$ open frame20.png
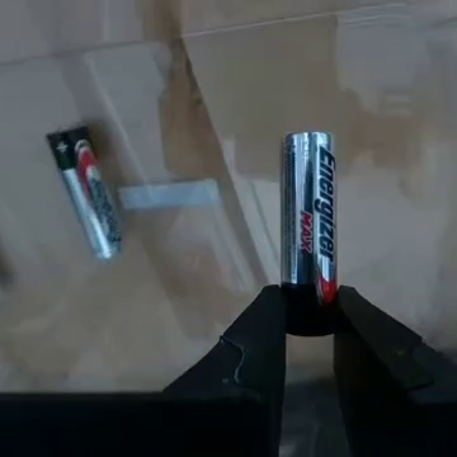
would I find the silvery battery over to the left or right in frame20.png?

right

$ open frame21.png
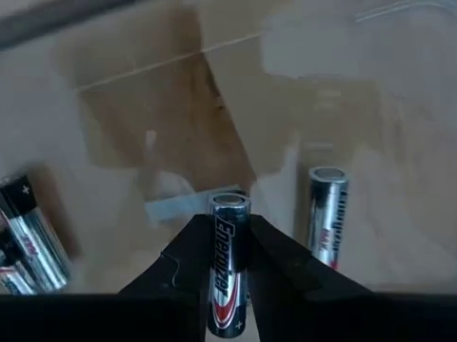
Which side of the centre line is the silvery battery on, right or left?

left

